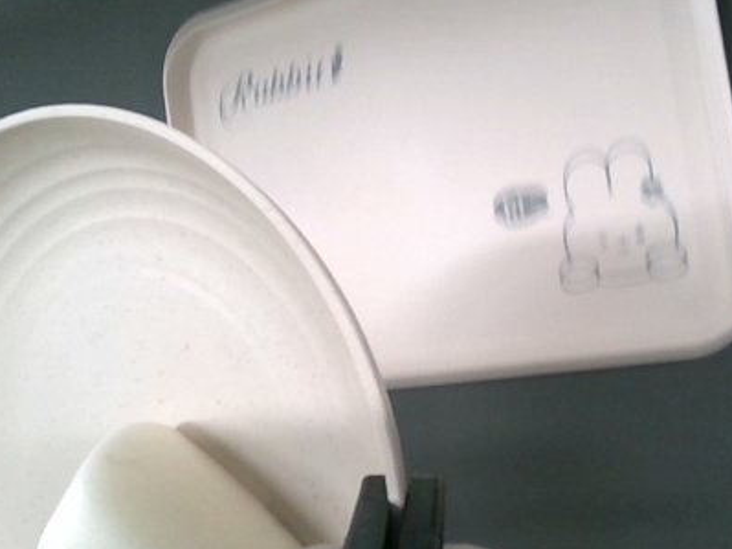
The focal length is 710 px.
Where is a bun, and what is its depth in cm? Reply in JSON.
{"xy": [145, 542], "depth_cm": 16.1}
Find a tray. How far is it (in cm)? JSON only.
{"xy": [485, 166], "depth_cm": 35.3}
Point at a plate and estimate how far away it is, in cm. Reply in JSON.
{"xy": [83, 294], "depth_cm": 19.5}
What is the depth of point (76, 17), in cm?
45.2
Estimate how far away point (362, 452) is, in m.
0.162
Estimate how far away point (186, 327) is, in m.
0.185
